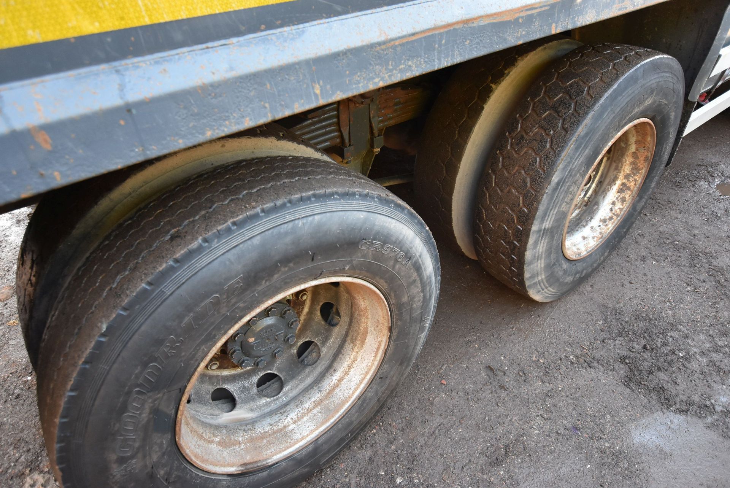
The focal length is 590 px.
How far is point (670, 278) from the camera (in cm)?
192.9
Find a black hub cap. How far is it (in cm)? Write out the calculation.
Location: (264, 336)
Opposite edges: (233, 361), (295, 312)
Apparent size = sqrt((295 - 233)**2 + (361 - 312)**2) = 79 px
Real size ~ 17.1 cm
Depth = focal length * real size / apparent size = 590 * 17.1 / 79 = 127.7 cm
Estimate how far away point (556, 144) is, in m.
1.364
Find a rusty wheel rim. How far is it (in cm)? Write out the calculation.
Location: (284, 377)
Opposite edges: (187, 458), (380, 293)
Apparent size = sqrt((380 - 187)**2 + (458 - 293)**2) = 254 px
Real size ~ 57.5 cm
Depth = focal length * real size / apparent size = 590 * 57.5 / 254 = 133.6 cm
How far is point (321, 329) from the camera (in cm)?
142.6
